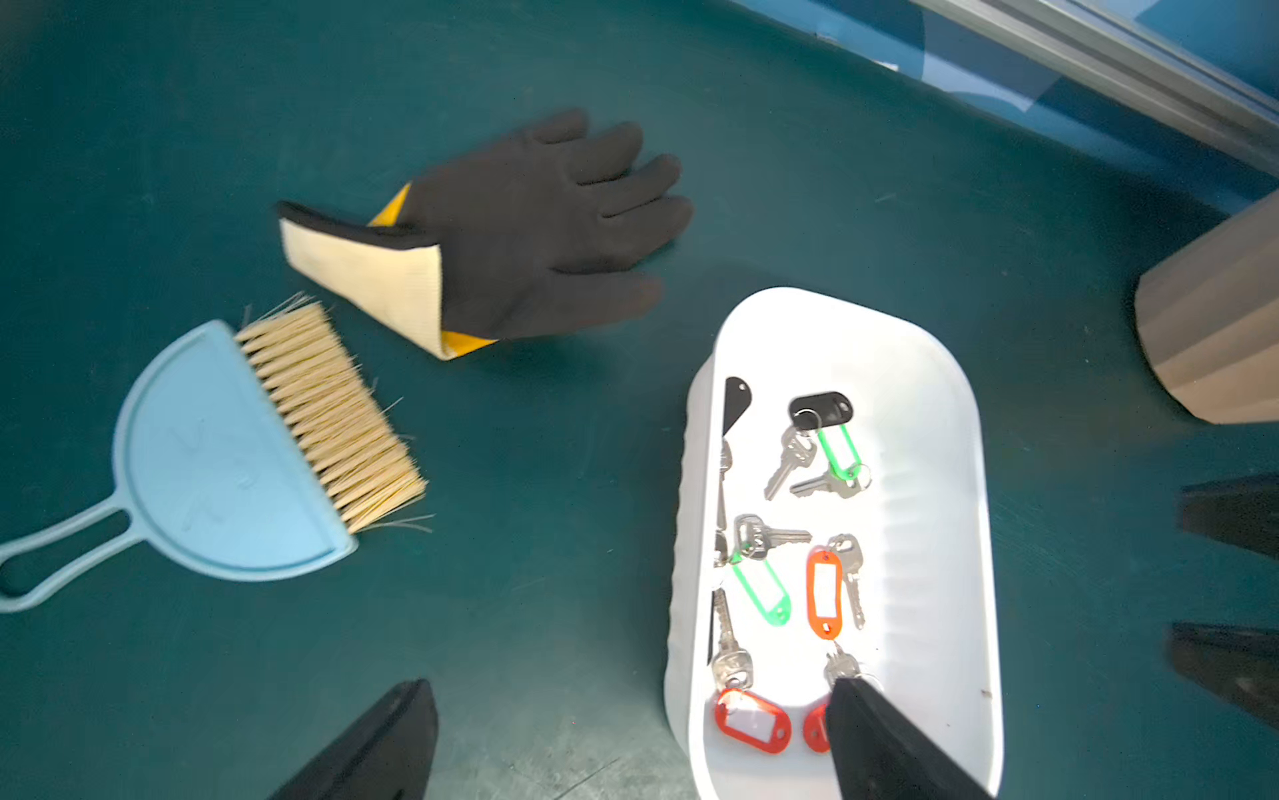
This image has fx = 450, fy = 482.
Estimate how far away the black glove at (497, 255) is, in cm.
23.8
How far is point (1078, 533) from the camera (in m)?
0.336
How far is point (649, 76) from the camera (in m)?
0.309
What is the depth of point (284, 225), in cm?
20.7
